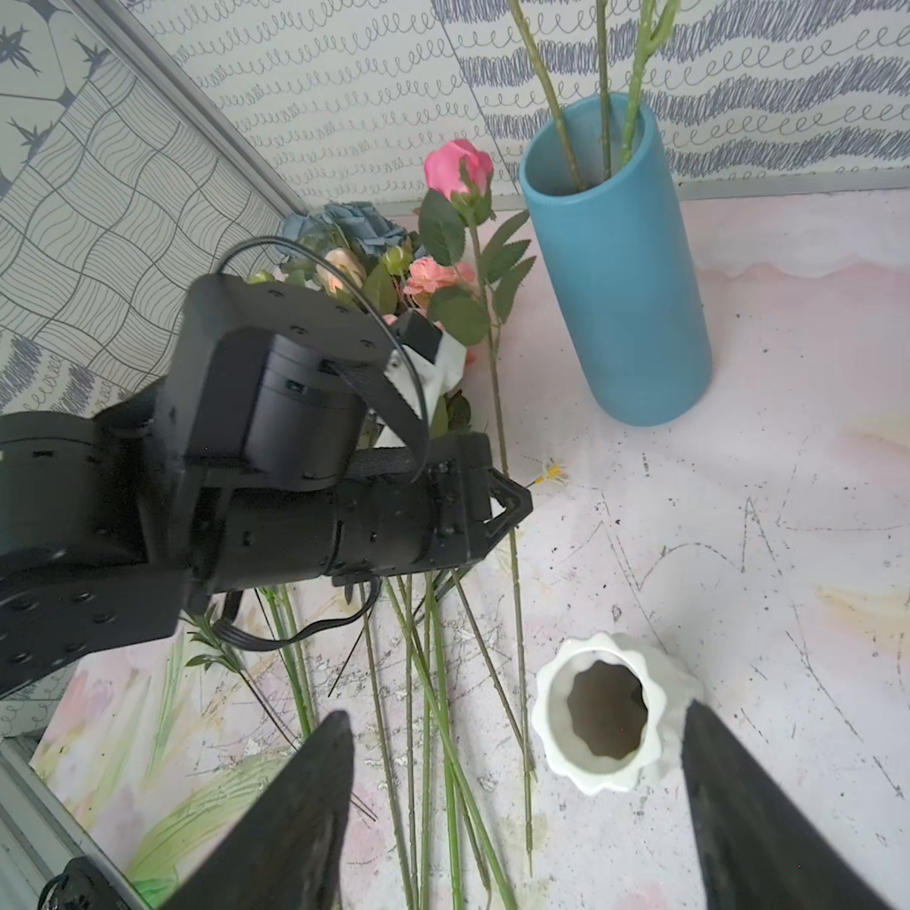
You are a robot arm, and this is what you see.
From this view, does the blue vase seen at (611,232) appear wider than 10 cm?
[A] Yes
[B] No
[B]

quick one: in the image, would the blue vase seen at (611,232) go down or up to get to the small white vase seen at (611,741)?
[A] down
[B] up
[A]

